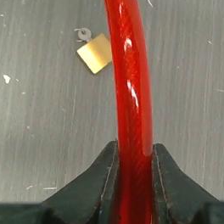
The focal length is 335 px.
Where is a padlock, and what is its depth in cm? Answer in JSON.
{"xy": [95, 54], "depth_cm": 45.8}
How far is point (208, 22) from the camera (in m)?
0.56
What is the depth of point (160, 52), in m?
0.52
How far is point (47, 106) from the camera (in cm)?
44.5
